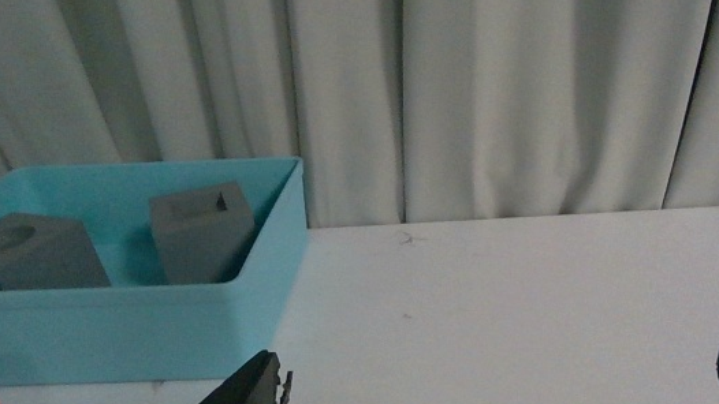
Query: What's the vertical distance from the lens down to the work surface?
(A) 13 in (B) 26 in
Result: (A) 13 in
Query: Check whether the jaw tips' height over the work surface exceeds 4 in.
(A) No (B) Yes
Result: (B) Yes
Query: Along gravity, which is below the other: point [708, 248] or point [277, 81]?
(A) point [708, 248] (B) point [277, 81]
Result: (A) point [708, 248]
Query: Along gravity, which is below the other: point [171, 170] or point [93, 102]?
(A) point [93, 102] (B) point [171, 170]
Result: (B) point [171, 170]
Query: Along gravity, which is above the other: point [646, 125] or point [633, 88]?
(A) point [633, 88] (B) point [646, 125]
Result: (A) point [633, 88]
